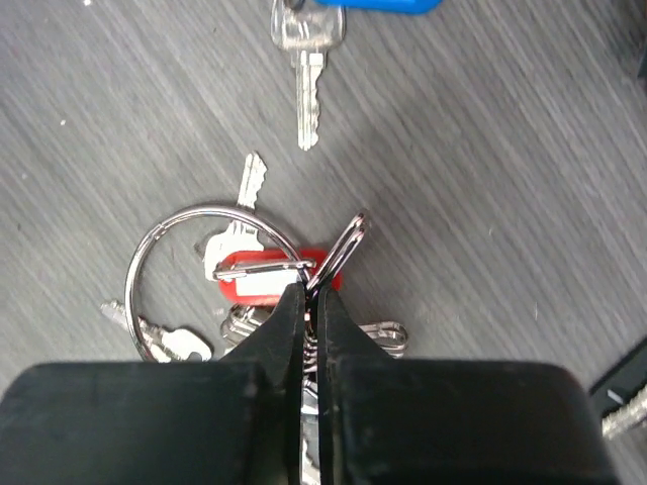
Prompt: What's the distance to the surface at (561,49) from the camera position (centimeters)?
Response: about 12.5 cm

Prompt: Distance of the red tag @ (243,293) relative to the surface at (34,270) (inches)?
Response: about 3.9 in

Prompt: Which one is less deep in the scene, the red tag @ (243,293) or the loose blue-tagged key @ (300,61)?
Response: the loose blue-tagged key

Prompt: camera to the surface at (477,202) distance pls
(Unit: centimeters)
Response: about 14.0 cm

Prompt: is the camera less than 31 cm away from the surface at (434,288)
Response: yes

